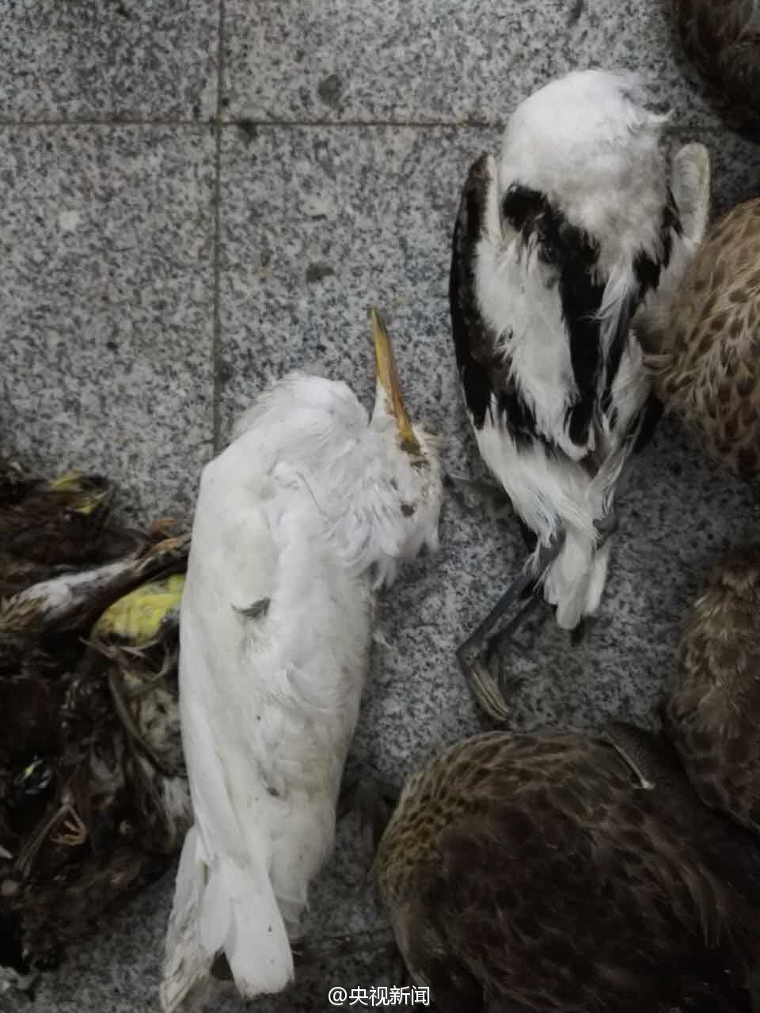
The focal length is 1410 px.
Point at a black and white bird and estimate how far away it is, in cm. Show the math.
Location: (565, 319)
Edge pixels: (505, 715), (596, 71)
Apparent span = √((596 − 505)² + (715 − 71)²) = 650 px
Real span ≈ 33.0 cm
Distance from the camera = focal length × real span / apparent span = 1410 × 33.0 / 650 = 71.6 cm
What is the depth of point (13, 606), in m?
0.74
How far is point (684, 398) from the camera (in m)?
0.69
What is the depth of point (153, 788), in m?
0.74
